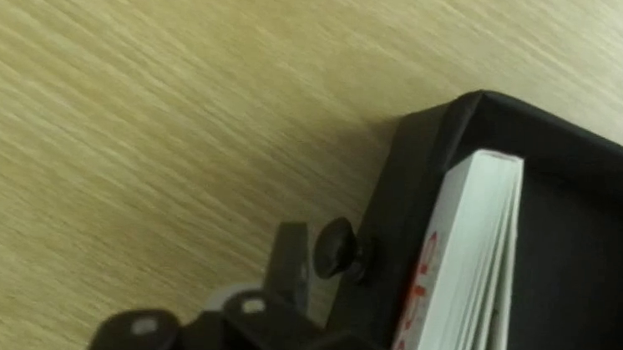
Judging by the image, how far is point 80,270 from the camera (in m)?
0.234

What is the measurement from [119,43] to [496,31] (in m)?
0.163

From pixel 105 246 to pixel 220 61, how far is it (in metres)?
0.083

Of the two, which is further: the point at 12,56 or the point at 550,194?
the point at 550,194

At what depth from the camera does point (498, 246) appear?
160 millimetres

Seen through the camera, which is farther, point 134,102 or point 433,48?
point 433,48

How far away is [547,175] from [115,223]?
7.25 inches

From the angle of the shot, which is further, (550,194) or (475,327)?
(550,194)

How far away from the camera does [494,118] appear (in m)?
0.217

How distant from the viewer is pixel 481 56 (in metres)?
0.275

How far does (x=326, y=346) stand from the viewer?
96 millimetres

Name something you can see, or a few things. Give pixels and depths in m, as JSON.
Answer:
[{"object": "book", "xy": [469, 276], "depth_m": 0.160}, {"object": "black knob", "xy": [336, 249], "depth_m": 0.214}]

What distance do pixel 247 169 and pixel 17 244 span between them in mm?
86

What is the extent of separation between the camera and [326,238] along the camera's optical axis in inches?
8.72

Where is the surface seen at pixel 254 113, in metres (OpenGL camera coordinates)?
(-0.023, 0.025, -0.251)

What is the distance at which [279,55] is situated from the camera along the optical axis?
254 millimetres

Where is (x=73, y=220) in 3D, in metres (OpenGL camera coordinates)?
(-0.087, -0.017, -0.234)

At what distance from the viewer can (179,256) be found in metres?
0.241
